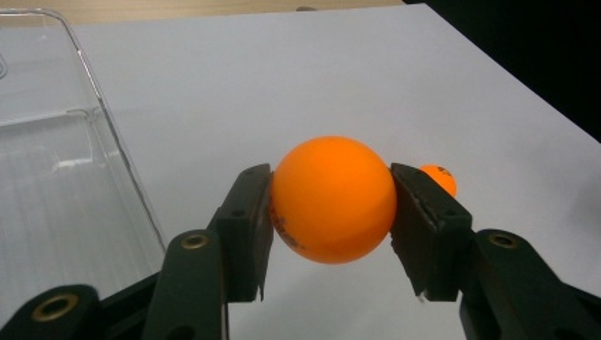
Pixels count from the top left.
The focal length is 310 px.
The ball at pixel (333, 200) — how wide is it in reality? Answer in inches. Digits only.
1.3
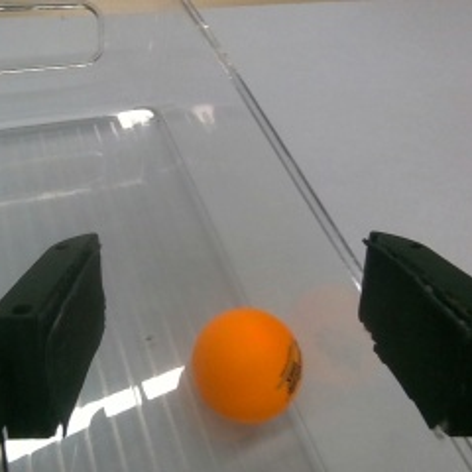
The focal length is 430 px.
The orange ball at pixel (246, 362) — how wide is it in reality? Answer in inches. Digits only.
1.5
